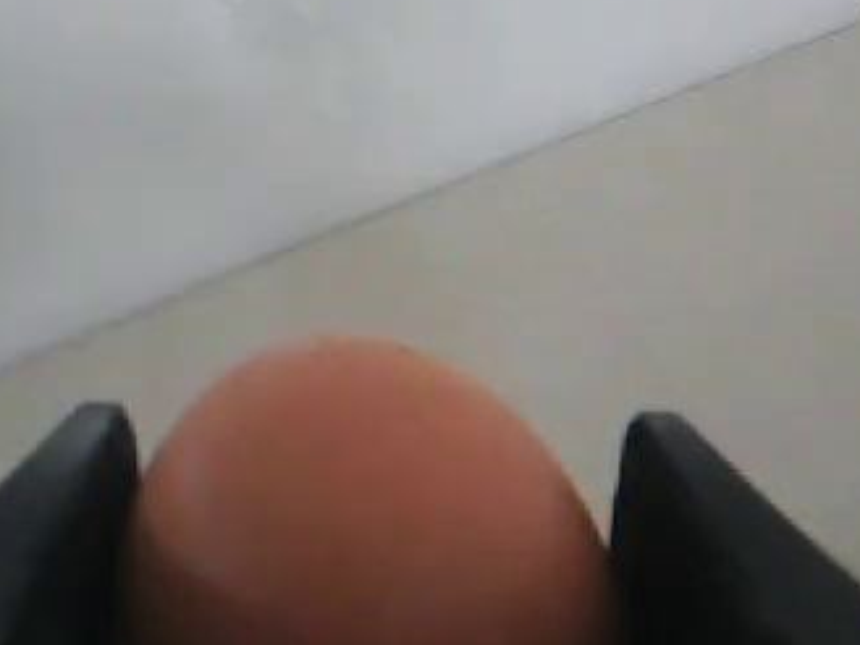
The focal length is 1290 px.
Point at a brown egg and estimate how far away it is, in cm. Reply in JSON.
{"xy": [373, 622], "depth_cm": 9.1}
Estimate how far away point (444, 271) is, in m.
0.616
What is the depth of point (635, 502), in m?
0.109
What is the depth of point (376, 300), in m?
0.613
